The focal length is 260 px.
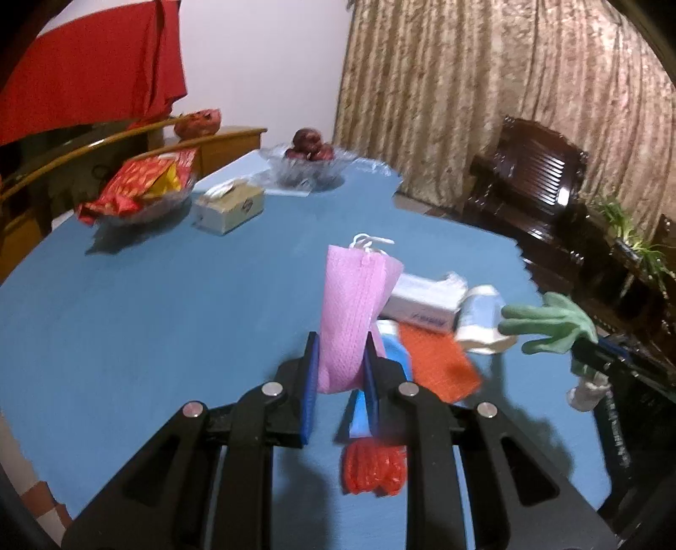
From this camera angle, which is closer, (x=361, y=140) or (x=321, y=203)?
(x=321, y=203)

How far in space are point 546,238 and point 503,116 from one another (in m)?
1.061

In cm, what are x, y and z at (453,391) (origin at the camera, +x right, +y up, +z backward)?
(10.6, -10.7, -21.2)

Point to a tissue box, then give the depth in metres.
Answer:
(230, 207), 0.403 metres

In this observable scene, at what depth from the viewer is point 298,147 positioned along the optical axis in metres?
0.608

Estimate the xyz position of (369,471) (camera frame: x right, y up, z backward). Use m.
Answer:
(0.021, -0.141, -0.150)

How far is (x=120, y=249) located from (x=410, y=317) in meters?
0.510

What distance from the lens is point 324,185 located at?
0.649m

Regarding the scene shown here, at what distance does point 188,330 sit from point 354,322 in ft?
0.756

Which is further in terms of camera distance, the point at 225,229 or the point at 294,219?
the point at 294,219

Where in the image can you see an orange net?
[437, 360]

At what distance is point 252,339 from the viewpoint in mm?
260

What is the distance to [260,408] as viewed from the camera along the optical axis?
0.220 feet

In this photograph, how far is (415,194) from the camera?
7.227 feet

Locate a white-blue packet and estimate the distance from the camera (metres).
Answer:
(482, 321), 0.274 metres

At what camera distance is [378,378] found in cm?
8.7

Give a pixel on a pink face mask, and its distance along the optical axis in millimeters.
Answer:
[353,312], 117 millimeters

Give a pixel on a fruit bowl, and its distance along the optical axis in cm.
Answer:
(309,164), 56.5 cm

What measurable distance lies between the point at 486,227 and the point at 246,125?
1.675 m

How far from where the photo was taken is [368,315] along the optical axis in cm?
11.6

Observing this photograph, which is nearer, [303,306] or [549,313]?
[549,313]

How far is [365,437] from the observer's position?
0.555ft
